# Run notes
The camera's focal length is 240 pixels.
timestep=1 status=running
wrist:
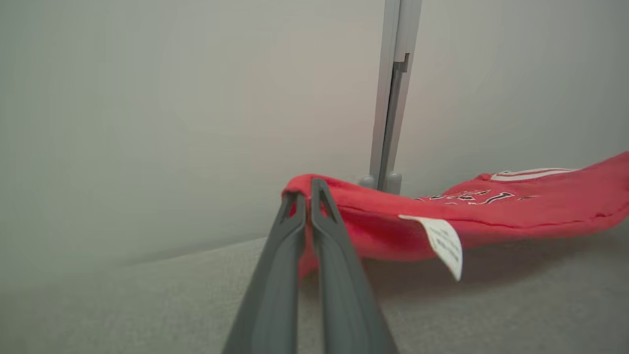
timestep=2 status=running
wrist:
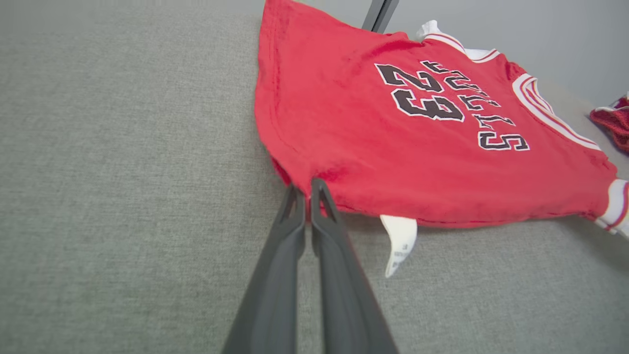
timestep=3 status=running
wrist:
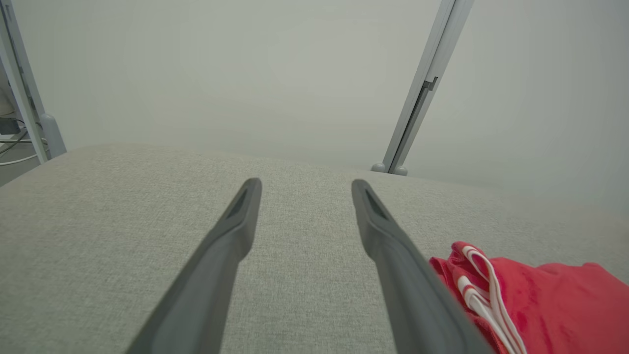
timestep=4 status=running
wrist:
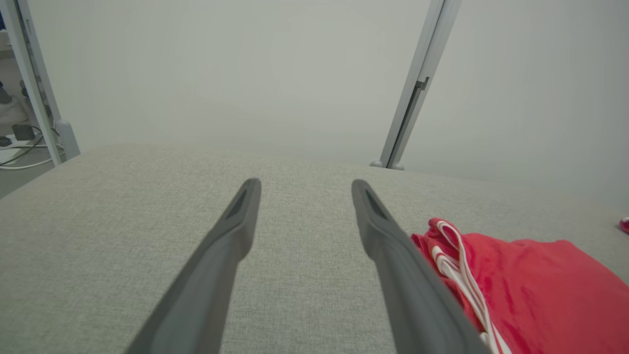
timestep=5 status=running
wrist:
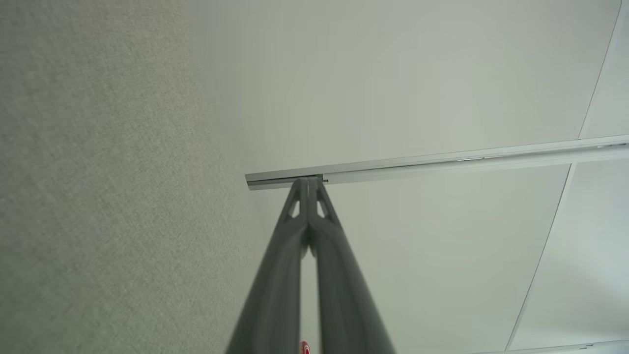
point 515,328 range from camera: 41.0 in
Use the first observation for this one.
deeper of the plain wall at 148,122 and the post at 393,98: the post
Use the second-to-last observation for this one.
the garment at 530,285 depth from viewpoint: 7.9 in
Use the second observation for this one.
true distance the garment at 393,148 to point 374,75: 4.3 in
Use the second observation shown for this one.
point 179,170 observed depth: 6.2 in
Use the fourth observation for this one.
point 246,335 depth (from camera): 6.7 in
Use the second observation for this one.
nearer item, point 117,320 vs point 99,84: point 117,320
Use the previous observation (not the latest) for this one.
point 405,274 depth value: 2.5 in
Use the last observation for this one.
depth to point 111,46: 7.0 in
